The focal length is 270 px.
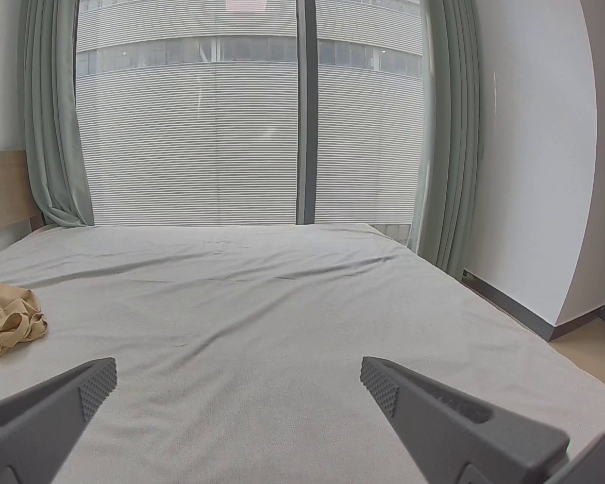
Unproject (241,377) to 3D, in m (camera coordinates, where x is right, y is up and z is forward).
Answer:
(-0.101, -0.246, 0.446)

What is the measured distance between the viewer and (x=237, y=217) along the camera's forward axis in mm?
1567

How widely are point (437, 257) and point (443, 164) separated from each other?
57.9cm

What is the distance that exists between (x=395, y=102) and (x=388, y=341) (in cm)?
142.6

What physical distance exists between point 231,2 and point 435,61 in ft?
4.081

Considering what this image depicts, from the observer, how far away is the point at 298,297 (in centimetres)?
74.8

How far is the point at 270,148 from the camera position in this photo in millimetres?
1508

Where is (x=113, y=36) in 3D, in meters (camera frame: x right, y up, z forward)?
(-1.042, 1.226, 1.042)

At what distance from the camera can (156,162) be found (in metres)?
1.350

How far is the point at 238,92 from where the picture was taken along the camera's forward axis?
4.472 feet

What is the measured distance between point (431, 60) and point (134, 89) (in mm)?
1744

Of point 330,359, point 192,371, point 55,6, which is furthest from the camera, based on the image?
point 55,6

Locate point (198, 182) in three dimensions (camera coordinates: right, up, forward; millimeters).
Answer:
(-597, 347, 1452)

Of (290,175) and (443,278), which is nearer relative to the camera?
(443,278)

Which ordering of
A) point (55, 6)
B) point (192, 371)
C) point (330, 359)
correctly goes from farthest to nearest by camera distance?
1. point (55, 6)
2. point (330, 359)
3. point (192, 371)

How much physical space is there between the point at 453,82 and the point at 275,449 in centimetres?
189.9

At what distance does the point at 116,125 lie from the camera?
121.7cm

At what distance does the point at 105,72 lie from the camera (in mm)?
1098

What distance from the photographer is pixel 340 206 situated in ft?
5.221

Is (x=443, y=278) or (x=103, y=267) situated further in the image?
(x=443, y=278)

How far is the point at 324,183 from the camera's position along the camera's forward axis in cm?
152.9

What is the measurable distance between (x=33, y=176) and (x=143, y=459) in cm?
156.3

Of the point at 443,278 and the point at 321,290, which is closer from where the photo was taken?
the point at 321,290
